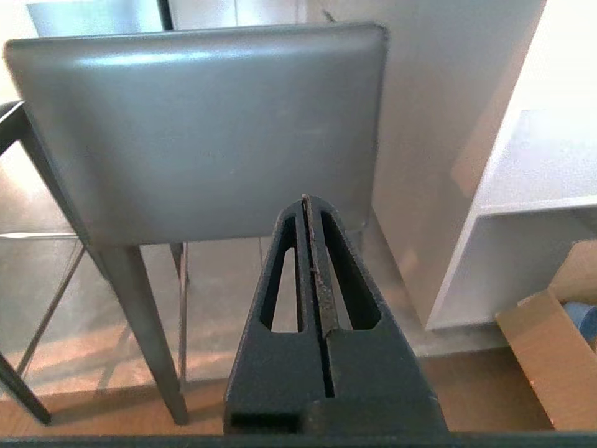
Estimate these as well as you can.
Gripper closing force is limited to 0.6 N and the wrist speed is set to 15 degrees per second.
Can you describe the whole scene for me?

A black two-fingered gripper points forward over the floor toward a grey chair. To the right is a white shelf unit with an open cardboard box in front of it, and dark metal legs stand on the left. Light falls across the floor in patches.

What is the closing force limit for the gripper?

0.6 N

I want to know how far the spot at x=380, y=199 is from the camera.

1168 mm

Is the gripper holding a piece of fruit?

No, it isn't.

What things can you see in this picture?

A black gripper, a grey chair, some dark metal legs, a white shelf unit and an open cardboard box with something blue in it.

